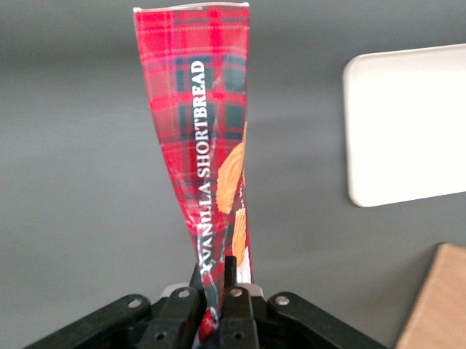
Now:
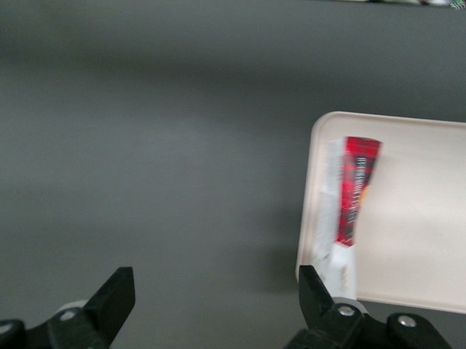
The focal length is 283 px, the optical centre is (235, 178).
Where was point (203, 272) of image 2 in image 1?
[283, 214]
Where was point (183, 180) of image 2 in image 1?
[250, 142]
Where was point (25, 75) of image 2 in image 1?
[70, 76]
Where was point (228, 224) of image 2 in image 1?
[296, 169]
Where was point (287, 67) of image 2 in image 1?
[319, 21]
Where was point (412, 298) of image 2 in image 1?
[440, 188]
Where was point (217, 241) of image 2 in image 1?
[290, 186]
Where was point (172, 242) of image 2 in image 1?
[253, 197]
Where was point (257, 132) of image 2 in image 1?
[305, 85]
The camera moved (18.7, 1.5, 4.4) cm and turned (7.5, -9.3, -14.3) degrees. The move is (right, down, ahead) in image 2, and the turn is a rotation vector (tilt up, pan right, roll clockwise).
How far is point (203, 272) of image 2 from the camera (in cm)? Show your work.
In image 1: (283, 214)
Lens distortion: small
Corrected for the turn = (283, 214) rotated by (-7.5, 9.3, 14.3) degrees = (318, 272)
Parallax in x = 318 - 203 = 115 px
Pixels from centre = 318 - 235 = 83 px
Depth = (focal length * move right - pixels from centre * move ahead) / parallax = (283 * 18.7 - 83 * 4.4) / 115 = (5292.1 - 365.2) / 115 = 4926.9 / 115 = 42.8 cm
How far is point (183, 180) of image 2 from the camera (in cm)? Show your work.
In image 1: (250, 142)
Lens distortion: small
Corrected for the turn = (250, 142) rotated by (-7.5, 9.3, 14.3) degrees = (300, 189)
Parallax in x = 300 - 183 = 117 px
Pixels from centre = 300 - 235 = 65 px
Depth = (focal length * move right - pixels from centre * move ahead) / parallax = (283 * 18.7 - 65 * 4.4) / 117 = (5292.1 - 286) / 117 = 5006.1 / 117 = 42.8 cm
